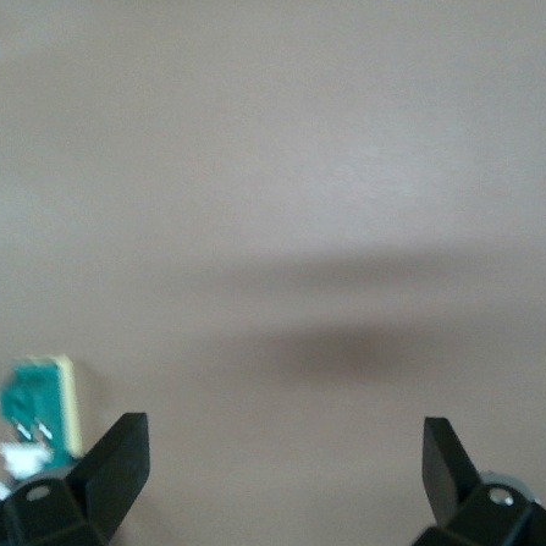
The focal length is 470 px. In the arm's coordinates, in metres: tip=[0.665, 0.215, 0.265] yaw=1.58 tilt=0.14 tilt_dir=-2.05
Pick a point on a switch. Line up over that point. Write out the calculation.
Switch: pixel (38, 407)
Spot straight below the gripper: (344, 305)
Offset right in the image ≈ -0.276 m
Offset up in the image ≈ -0.087 m
Image right, in the arm's axes = (cos(yaw), sin(yaw)) = (cos(1.58), sin(1.58)) = (-0.009, 1.000)
Image up, in the arm's axes = (-sin(yaw), cos(yaw)) = (-1.000, -0.009)
Move = offset right · image right + offset up · image up = -0.276 · (-0.009, 1.000) + (-0.087) · (-1.000, -0.009) = (0.089, -0.275) m
Target = tip + move = (0.665, 0.215) + (0.089, -0.275) = (0.754, -0.060) m
Distance to move = √(0.089² + (-0.275)²) = 0.289 m
Lined up before the move (within 0.02 m)? 0.289 ≥ 0.02, so no
